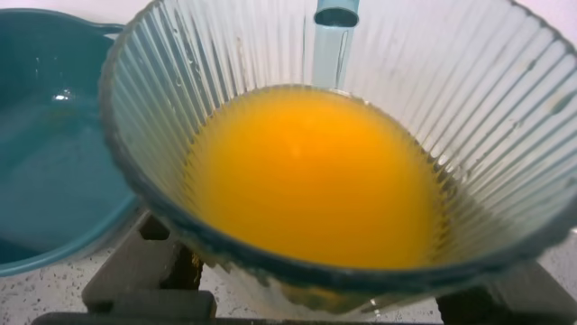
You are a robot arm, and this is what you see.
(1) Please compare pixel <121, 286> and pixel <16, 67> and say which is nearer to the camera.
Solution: pixel <121, 286>
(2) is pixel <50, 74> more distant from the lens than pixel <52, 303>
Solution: yep
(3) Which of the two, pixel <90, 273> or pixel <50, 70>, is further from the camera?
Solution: pixel <50, 70>
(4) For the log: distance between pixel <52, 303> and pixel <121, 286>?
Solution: 0.199 metres
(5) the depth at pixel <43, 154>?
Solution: 0.266 metres
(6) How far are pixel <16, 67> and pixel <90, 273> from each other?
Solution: 0.201 metres
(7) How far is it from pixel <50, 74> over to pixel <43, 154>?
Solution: 0.080 metres
